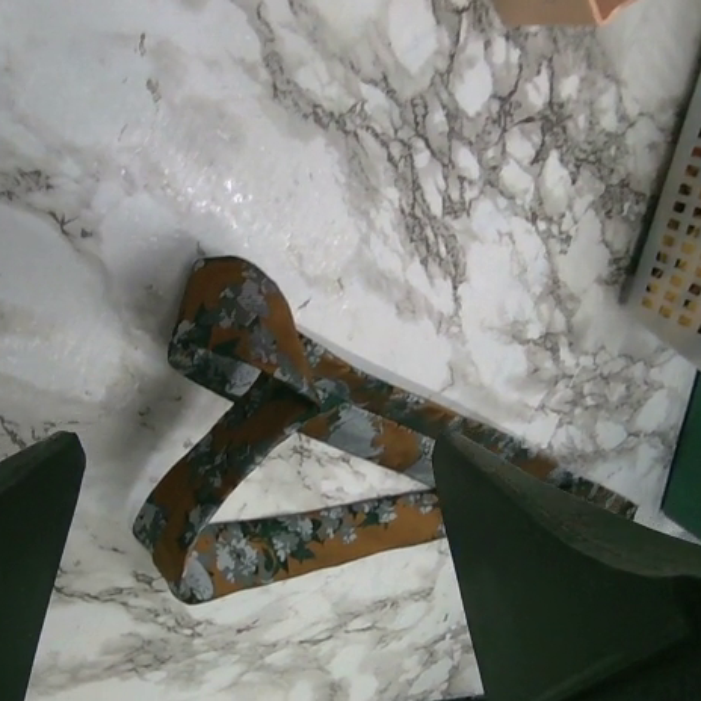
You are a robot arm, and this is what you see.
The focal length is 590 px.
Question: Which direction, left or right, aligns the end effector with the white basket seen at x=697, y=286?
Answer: right

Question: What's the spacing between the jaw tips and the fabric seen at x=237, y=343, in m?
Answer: 0.048 meters

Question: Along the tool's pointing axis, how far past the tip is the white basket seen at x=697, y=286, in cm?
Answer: 18.0 centimeters

